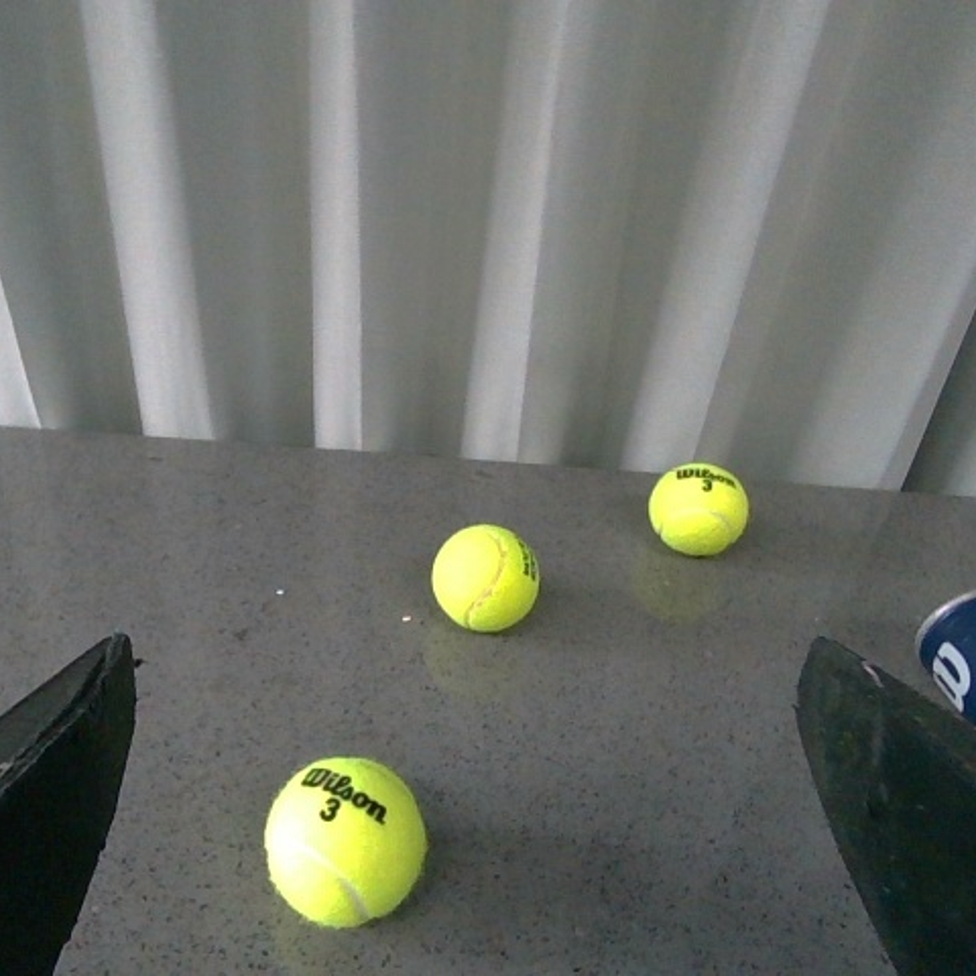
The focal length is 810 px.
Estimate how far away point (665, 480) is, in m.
0.61
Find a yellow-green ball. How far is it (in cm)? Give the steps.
Position in the image: (700, 499)
Endpoints: (649, 509), (747, 509)
Size in pixels = 747 - 649 = 98 px
Real size ≈ 6.8 cm
Depth = focal length * real size / size in pixels = 810 * 6.8 / 98 = 56.2 cm
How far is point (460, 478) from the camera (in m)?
0.69
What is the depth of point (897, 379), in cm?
65.3
